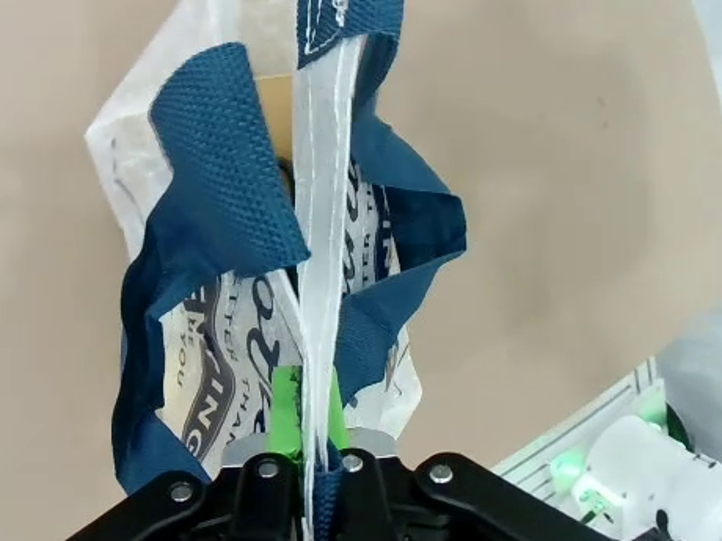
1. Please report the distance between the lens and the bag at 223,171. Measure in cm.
Around 11.2 cm
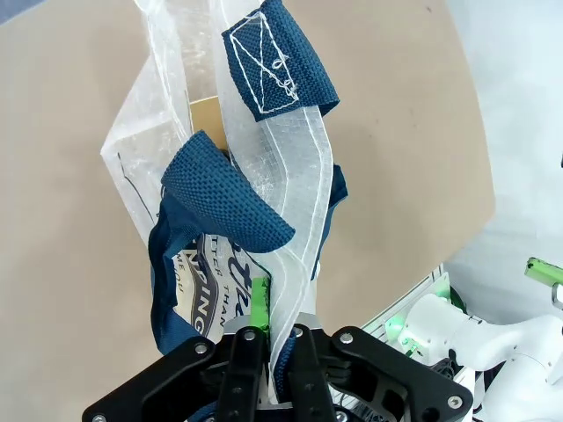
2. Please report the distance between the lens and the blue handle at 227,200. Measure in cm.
Around 11.1 cm
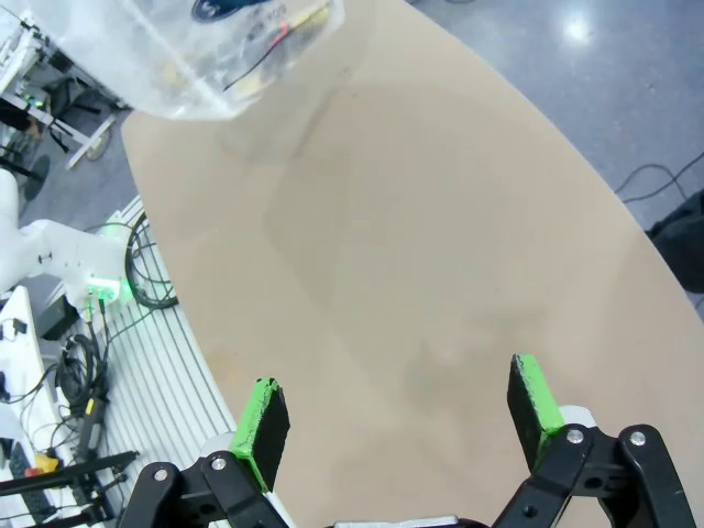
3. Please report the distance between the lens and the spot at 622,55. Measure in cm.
Around 83.5 cm
